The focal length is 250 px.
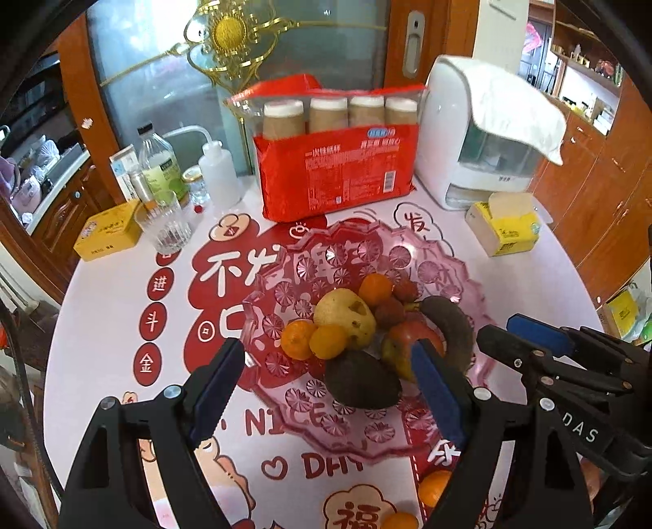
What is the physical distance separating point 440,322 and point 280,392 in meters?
0.184

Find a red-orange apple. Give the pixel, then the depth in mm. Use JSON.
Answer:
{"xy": [401, 340], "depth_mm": 238}

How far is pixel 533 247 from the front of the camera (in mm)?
377

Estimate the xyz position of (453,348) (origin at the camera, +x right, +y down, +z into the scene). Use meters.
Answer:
(0.134, 0.075, 0.227)

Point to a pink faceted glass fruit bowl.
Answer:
[367,252]

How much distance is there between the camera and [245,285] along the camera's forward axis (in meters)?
0.345

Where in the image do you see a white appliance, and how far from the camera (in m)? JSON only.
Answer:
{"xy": [481, 134], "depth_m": 0.298}

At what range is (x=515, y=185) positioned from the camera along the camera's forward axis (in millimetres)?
359

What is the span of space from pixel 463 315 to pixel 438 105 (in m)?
0.348

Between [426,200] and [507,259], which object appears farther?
[426,200]

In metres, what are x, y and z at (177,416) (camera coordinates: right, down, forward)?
(-0.047, 0.045, 0.061)

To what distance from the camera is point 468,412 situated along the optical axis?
0.063m

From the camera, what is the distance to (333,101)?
0.963ft

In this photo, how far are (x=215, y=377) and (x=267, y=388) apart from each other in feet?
0.447

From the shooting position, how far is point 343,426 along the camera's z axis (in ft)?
0.656

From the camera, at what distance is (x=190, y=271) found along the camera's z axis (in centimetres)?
35.8

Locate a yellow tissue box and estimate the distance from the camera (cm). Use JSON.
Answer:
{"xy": [505, 228], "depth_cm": 34.8}

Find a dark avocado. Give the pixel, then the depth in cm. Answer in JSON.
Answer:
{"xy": [361, 379], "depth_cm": 21.3}

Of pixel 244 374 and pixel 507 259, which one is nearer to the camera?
pixel 244 374

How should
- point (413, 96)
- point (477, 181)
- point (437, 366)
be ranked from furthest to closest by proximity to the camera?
point (477, 181)
point (413, 96)
point (437, 366)

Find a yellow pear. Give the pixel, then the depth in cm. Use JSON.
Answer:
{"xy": [344, 311], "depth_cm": 25.2}

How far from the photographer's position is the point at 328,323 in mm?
248
